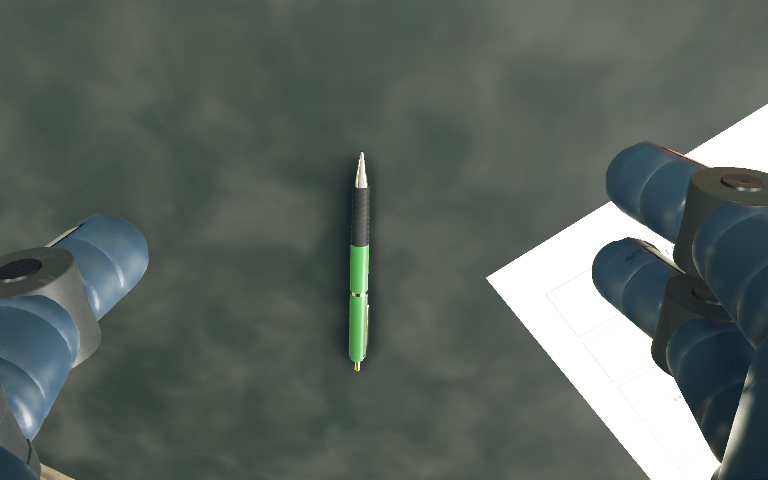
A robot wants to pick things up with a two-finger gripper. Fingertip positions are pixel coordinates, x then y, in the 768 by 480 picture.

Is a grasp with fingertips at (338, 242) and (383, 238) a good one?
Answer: Yes

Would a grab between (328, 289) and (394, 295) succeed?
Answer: Yes

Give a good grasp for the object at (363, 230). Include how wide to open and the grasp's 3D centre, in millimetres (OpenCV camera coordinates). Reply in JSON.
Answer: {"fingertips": [[332, 269], [389, 269]], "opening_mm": 32, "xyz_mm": [-13, 16, 319]}

